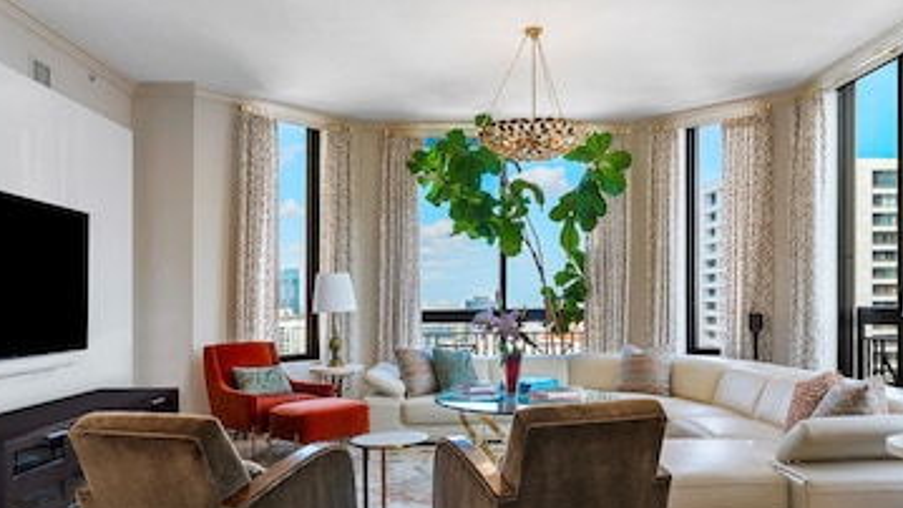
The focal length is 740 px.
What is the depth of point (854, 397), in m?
3.791
